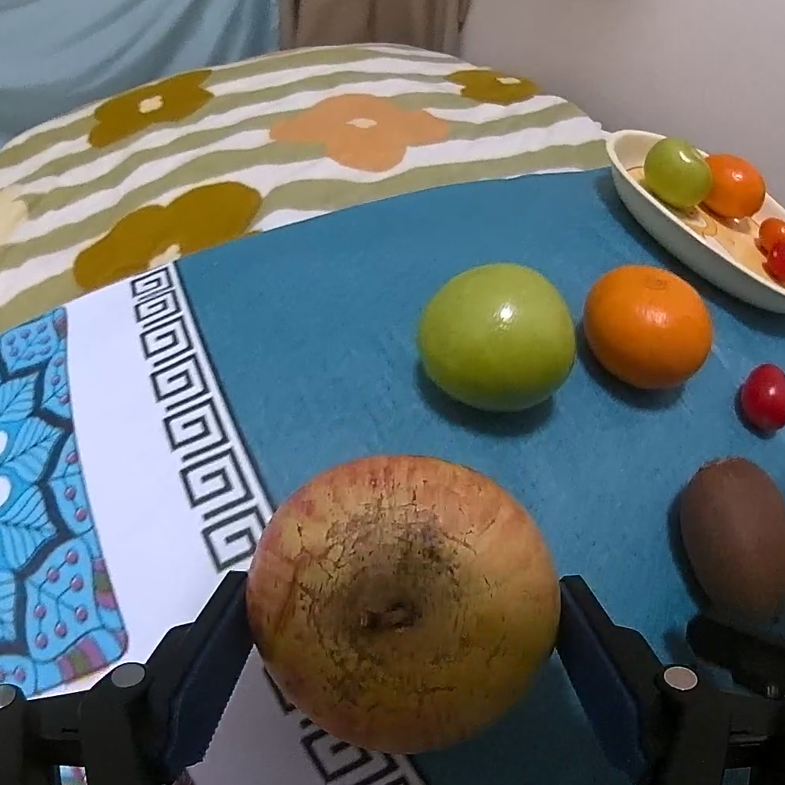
<question>Suppose the orange at 645,320 is centered in the frame; which way should the camera turn to center the small green apple at 497,327 instead, left or right?
(1) right
(2) left</question>
<answer>(2)</answer>
<question>If the camera were centred on the red tomato at 767,397 and should pan to centre the small green apple at 497,327, which pan direction would be an error, left or right?
(1) left
(2) right</question>
<answer>(2)</answer>
<question>If the wrist rolled 180 degrees so the camera is upside down, would the red tomato at 767,397 show up to the left or right of the orange at 645,320?
(1) left
(2) right</question>
<answer>(1)</answer>
<question>If a gripper can open just wide enough to grasp the round apple at 402,595, can it open wide enough to grasp the red tomato at 767,397?
(1) yes
(2) no</question>
<answer>(1)</answer>
